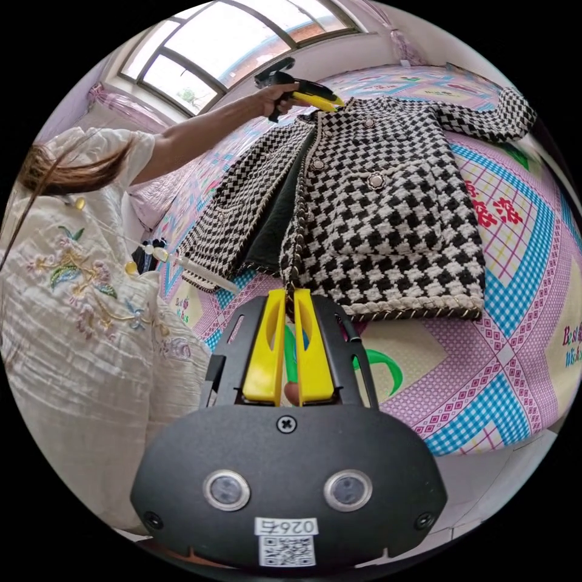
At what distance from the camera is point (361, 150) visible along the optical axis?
17.1cm

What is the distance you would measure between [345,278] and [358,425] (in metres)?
0.124

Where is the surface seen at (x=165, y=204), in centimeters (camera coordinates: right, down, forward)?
(-112.7, -81.6, 116.0)

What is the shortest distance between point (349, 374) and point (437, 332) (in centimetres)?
10.7

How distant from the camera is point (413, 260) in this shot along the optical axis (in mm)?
122

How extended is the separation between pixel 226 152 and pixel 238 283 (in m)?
0.959

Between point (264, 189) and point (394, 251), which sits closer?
point (394, 251)

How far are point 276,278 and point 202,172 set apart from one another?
3.909 ft

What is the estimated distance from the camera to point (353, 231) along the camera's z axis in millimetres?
149

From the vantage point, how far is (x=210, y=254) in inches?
12.20

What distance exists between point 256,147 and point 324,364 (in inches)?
20.48

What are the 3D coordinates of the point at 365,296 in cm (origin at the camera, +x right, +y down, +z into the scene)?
(6.2, 0.0, 13.7)

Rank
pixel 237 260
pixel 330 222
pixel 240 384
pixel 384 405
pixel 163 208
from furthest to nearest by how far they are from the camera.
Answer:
pixel 163 208 > pixel 237 260 > pixel 330 222 > pixel 384 405 > pixel 240 384

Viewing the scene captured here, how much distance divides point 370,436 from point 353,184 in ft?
0.707

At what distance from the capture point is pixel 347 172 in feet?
0.570

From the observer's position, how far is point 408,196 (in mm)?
117

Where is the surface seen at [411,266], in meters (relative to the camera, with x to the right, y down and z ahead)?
(0.100, -0.025, 0.123)

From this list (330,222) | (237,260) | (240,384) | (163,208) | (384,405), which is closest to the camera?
(240,384)

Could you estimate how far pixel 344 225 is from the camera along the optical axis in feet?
0.515

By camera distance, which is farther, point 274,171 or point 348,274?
point 274,171

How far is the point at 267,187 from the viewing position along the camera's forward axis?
0.897 feet

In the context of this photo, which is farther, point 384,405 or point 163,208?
point 163,208

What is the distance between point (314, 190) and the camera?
191 millimetres
